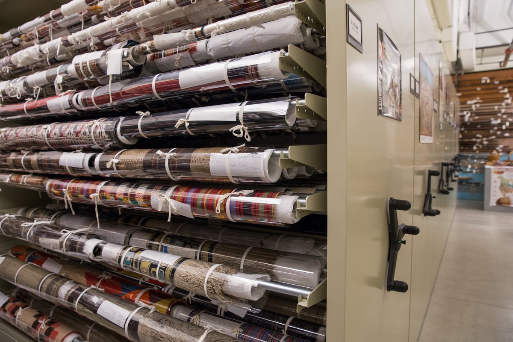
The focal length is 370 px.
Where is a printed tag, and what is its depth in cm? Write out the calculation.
Pixel: (238, 164)
Edges: (210, 164), (263, 166)
Size in the image = √((263 - 210)² + (166 - 164)²) = 53 px
Real size ≈ 15.4 cm
Distance from the camera = focal length × real size / size in the image = 370 × 15.4 / 53 = 107.5 cm
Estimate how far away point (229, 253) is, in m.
1.27
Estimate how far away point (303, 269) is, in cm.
110.1
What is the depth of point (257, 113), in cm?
106.5
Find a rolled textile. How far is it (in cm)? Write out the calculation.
Pixel: (192, 230)
Edges: (17, 212), (325, 248)
Size in the image = √((325 - 17)² + (248 - 212)²) = 310 px
Real size ≈ 119.8 cm
Distance from the camera = focal length × real size / size in the image = 370 × 119.8 / 310 = 143.0 cm
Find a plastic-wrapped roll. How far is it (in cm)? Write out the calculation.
Pixel: (181, 199)
Edges: (46, 187), (294, 211)
Size in the image = √((294 - 46)² + (211 - 187)²) = 249 px
Real size ≈ 81.0 cm
Distance from the camera = focal length × real size / size in the image = 370 × 81.0 / 249 = 120.4 cm
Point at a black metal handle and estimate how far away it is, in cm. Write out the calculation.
Pixel: (396, 241)
Edges: (394, 290), (398, 199)
Size in the image = √((398 - 394)² + (290 - 199)²) = 91 px
Real size ≈ 34.1 cm
Distance from the camera = focal length × real size / size in the image = 370 × 34.1 / 91 = 138.6 cm
